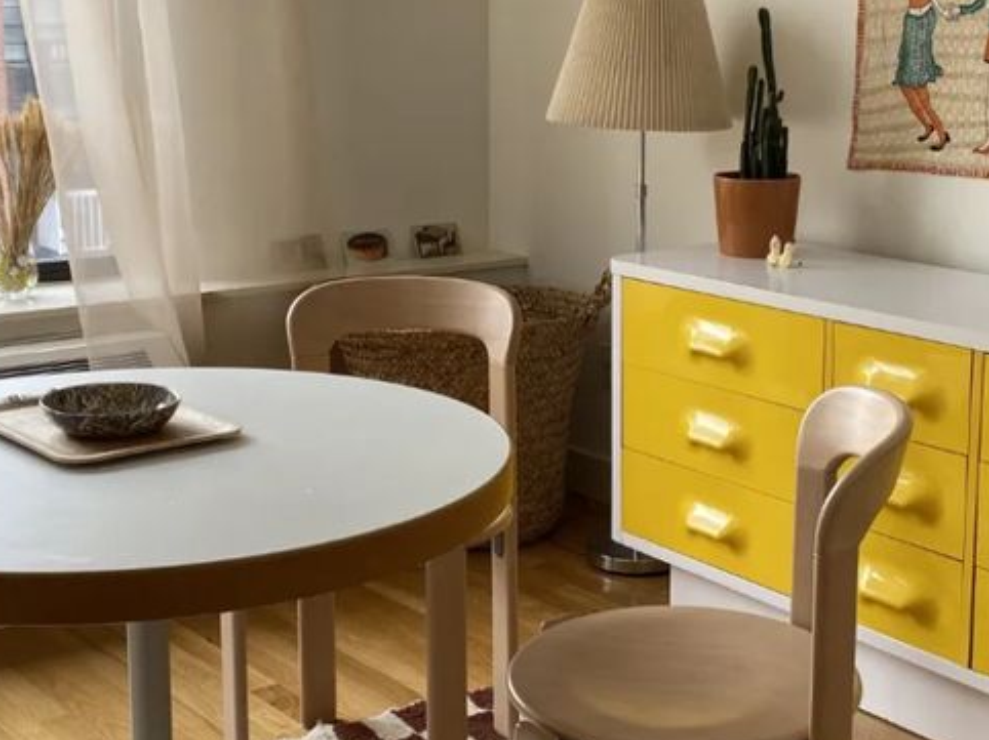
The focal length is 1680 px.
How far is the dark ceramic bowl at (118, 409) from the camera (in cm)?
206.5
